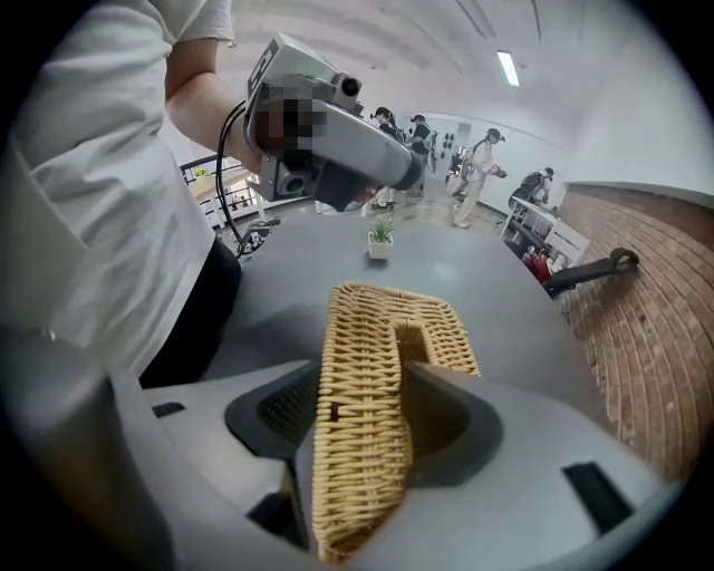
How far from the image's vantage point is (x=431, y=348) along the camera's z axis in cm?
12.8

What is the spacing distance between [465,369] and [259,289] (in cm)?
33.6

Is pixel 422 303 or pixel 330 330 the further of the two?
pixel 422 303

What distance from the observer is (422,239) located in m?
0.46

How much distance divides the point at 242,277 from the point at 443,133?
5.69 m

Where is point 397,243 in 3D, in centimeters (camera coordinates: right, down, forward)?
(9.6, -9.7, 43.3)

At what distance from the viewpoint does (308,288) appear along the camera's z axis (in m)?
0.30

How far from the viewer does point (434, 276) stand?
349 mm

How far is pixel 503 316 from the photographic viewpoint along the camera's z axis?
0.902ft

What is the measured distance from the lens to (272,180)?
0.14m

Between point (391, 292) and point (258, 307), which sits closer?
point (391, 292)

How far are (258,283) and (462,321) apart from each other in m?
0.39

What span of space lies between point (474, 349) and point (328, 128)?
319 mm

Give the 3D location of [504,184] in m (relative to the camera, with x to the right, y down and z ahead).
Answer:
(3.319, -2.223, 2.880)

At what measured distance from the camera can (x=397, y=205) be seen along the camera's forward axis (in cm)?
286.7

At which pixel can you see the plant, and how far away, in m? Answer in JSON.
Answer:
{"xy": [382, 238], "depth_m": 0.357}

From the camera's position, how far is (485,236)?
528 millimetres

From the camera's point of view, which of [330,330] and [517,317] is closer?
[330,330]

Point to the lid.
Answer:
(364, 435)
